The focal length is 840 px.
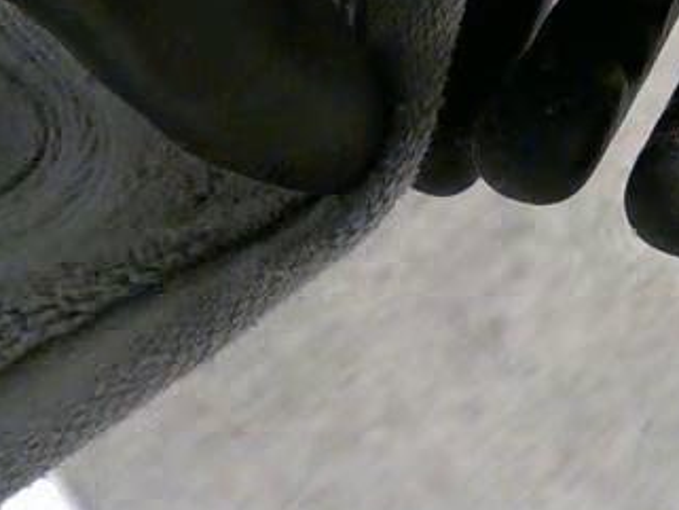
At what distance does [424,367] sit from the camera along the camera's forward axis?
696 mm

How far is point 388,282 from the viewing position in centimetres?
71.3

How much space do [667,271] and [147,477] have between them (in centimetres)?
48.3

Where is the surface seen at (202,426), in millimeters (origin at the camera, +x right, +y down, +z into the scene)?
(-119, 151, 749)

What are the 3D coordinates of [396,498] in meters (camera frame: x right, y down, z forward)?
(0.048, 0.202, 0.692)

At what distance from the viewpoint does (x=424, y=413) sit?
0.69 metres

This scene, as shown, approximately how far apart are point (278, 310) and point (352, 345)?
0.241 feet

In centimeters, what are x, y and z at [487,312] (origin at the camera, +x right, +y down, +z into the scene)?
(12.3, 4.7, 68.5)

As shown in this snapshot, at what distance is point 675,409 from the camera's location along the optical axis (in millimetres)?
633

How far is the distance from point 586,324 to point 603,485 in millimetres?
128

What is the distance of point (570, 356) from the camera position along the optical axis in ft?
2.17

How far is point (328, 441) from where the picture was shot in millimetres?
714

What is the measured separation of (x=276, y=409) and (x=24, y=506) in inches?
8.80

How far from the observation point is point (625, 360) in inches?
25.51

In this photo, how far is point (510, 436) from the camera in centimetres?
66.9

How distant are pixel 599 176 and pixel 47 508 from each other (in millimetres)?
551

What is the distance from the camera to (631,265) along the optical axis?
2.145ft
